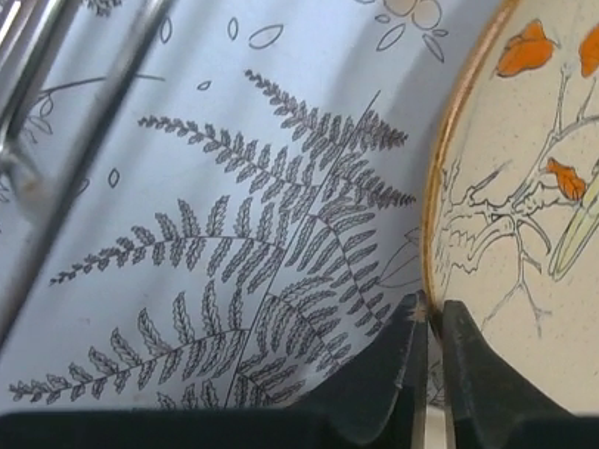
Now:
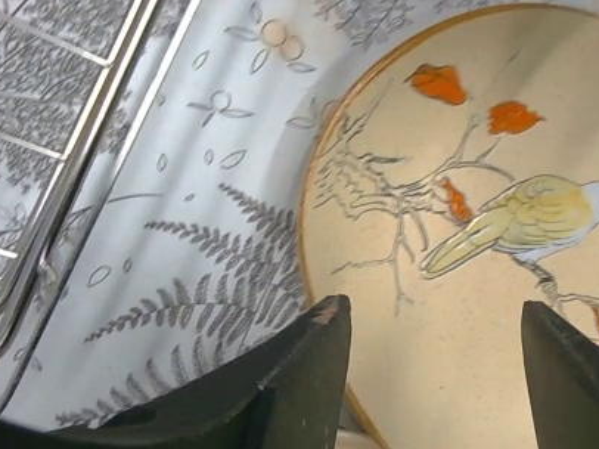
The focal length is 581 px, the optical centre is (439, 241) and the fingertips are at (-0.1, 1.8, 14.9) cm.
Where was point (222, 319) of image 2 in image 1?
[242, 259]
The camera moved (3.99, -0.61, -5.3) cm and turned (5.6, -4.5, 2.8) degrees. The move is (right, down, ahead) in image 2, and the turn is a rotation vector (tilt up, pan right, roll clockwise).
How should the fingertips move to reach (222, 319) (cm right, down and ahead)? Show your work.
In image 1: (242, 259)
Lens distortion: small
With the camera's turn undone = (242, 259) rotated by (-5.6, 4.5, -2.8) degrees = (293, 324)
Parallax in x = 293 - 222 = 71 px
Pixels from centre = 293 - 439 = -146 px
Depth = (focal length * move right - pixels from centre * move ahead) / parallax = (581 * 3.99 - (-146) * (-5.3)) / 71 = (2318.19 - 773.8) / 71 = 1544.39 / 71 = 21.8 cm
Right of the camera = (x - centre x) * depth / focal length = (222 - 439) * 21.8 / 581 = -8.1 cm
Down from the camera = (y - centre y) * depth / focal length = (319 - 241) * 21.8 / 581 = 2.9 cm
Offset = (right, down, depth) - fingertips = (-8.1, 2.9, 21.8) - (-0.1, 1.8, 14.9) = (-8.0, 1.1, 6.9) cm
Is that point where the fingertips would close? no
